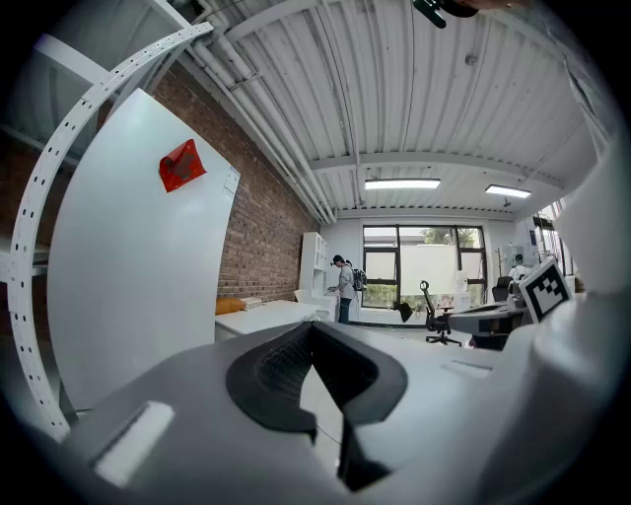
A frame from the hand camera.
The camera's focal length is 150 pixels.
Looking through the camera, the surface at x=412, y=224 is about 3.54m away.
Judging by eye, the surface at x=315, y=120 is 1.48m from the camera.
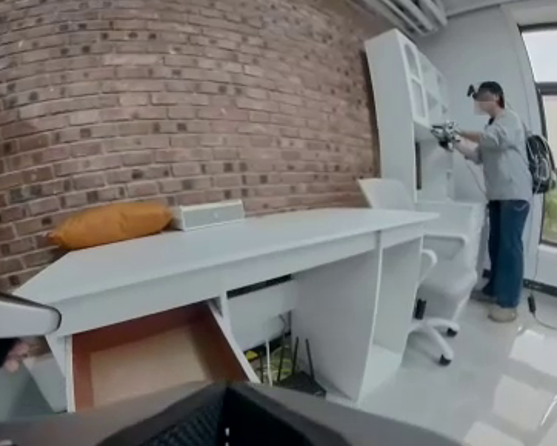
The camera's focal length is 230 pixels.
Looking through the camera, the surface at x=448, y=266 is about 1.11m away.
Judging by eye, the surface at x=54, y=136 is 0.57m from the camera.
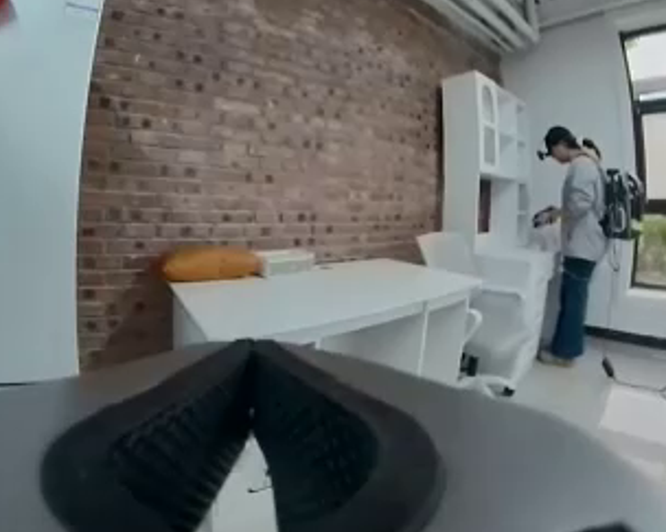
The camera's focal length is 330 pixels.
Looking through the camera, the surface at x=296, y=239 is about 1.54m away.
Judging by eye, the surface at x=143, y=75 is 0.92m from the camera.
